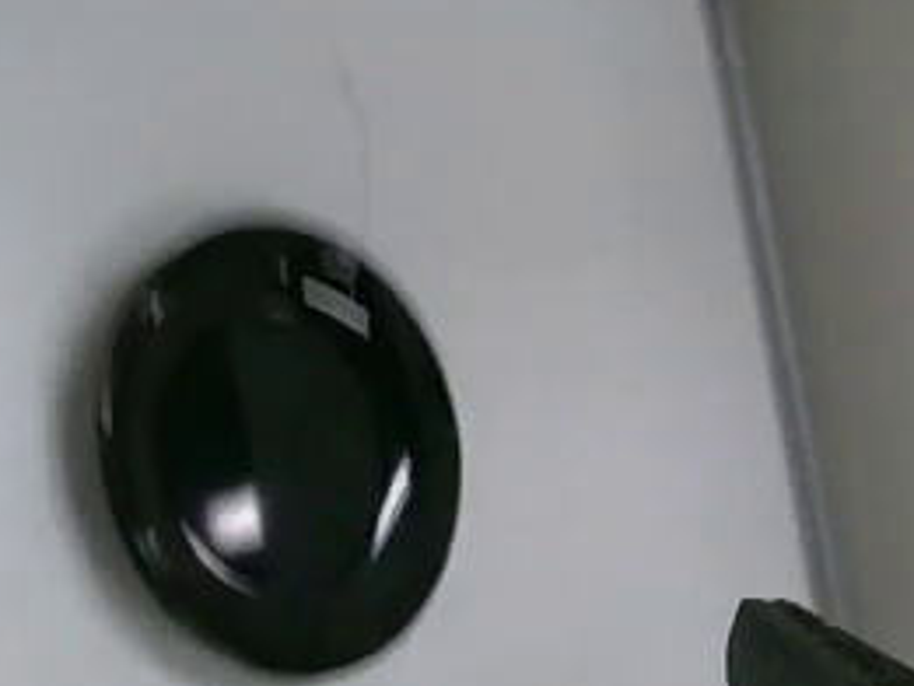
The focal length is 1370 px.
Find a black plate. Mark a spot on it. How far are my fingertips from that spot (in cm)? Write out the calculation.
Where the fingertips would meet: at (320, 627), depth: about 14.9 cm
Black plate: at (274, 404), depth: about 44.8 cm
Ahead = object depth - fingertip depth = 44.8 - 14.9 = 29.9 cm
Right of the fingertips: about -2.7 cm
Down from the fingertips: about -4.0 cm
Distance = sqrt(ahead^2 + right^2 + down^2) = sqrt(29.9^2 + (-2.7)^2 + (-4.0)^2) = 30.3 cm
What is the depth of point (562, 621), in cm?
55.1
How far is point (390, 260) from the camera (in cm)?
50.7
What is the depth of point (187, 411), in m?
0.42
